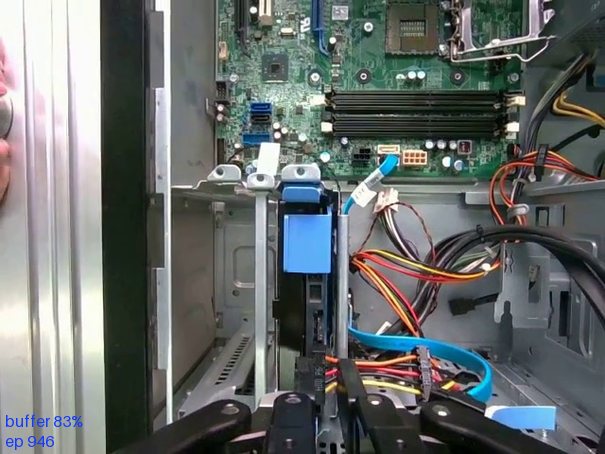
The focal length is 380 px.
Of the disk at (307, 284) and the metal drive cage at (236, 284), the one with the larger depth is the metal drive cage.
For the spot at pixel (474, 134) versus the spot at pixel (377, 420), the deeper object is the spot at pixel (474, 134).
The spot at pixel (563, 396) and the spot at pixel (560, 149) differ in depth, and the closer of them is the spot at pixel (563, 396).
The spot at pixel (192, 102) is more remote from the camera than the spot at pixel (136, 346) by 11 cm.
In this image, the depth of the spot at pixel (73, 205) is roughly 34 cm.
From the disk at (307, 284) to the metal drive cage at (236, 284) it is 17 cm.
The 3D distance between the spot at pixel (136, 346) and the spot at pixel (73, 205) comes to 24 cm.
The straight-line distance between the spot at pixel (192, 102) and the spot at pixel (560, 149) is 30 cm.
